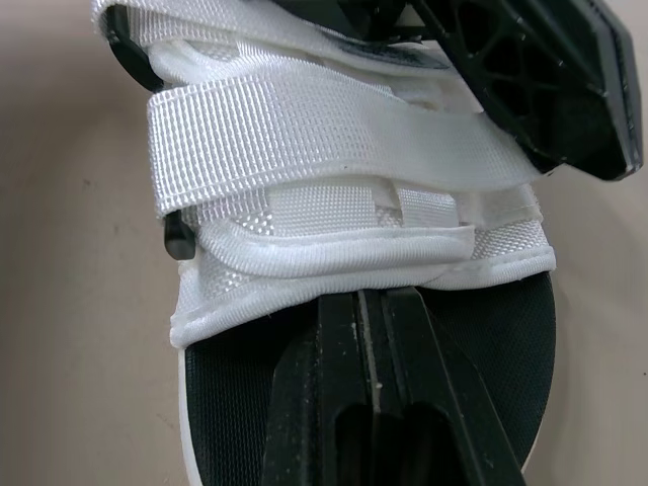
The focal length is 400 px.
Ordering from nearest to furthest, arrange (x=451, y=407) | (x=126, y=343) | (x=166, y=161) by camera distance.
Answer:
1. (x=451, y=407)
2. (x=166, y=161)
3. (x=126, y=343)

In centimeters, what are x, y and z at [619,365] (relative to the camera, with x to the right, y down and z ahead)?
(8.2, 3.4, 11.0)

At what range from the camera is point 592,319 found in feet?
0.384

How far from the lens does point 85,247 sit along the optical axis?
4.46 inches

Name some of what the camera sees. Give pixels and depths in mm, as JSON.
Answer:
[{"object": "limp webbing strap", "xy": [305, 142], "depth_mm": 76}]

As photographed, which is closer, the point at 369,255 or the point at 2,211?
the point at 369,255

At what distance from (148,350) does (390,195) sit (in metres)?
0.072

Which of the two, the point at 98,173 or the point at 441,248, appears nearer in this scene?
the point at 441,248

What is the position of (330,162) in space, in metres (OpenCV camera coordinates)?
(0.001, -0.016, 0.076)

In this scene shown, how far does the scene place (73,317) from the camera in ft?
0.343

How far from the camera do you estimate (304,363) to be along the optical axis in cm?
6.3

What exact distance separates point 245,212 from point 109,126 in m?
0.085

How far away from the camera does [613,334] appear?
11.4cm

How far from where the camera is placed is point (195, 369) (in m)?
0.078

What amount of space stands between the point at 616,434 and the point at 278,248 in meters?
0.101

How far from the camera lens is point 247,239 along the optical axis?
7.2cm

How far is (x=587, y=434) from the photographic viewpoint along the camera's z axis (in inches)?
3.96
